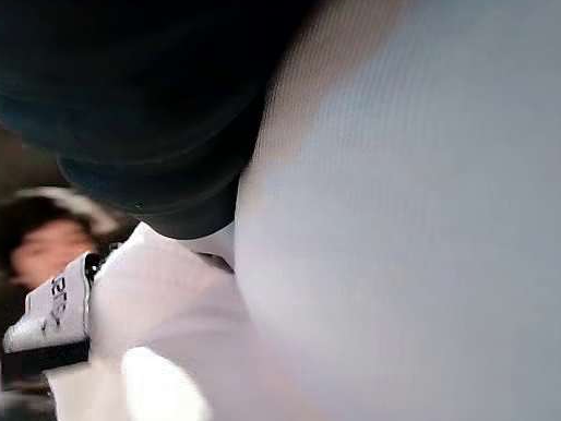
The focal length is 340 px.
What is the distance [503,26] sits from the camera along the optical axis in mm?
44

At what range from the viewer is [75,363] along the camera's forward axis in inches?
5.55

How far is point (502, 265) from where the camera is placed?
9.3 cm

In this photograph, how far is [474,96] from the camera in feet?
0.15

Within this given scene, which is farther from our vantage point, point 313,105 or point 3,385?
point 3,385

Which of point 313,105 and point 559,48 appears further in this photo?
point 313,105

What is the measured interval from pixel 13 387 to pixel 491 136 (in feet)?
0.66

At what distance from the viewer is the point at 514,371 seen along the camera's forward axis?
0.09 m

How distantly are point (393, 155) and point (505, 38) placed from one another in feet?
0.07

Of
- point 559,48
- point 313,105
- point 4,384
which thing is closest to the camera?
point 559,48

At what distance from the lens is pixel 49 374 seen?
0.14m

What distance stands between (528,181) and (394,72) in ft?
0.19

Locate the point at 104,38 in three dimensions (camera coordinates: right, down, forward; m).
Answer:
(-0.030, -0.029, 0.062)

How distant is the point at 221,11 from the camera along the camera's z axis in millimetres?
50

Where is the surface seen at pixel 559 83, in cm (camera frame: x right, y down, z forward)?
(3.2, -1.5, 4.1)

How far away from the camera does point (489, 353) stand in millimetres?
98

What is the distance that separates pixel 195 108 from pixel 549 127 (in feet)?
0.17

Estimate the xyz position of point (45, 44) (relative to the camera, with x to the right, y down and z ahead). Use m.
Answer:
(-0.040, -0.028, 0.061)

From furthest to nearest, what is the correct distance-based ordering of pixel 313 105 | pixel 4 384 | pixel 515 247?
pixel 4 384 → pixel 515 247 → pixel 313 105

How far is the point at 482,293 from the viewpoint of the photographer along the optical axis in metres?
0.10

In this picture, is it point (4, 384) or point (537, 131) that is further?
point (4, 384)

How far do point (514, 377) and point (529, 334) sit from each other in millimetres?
14
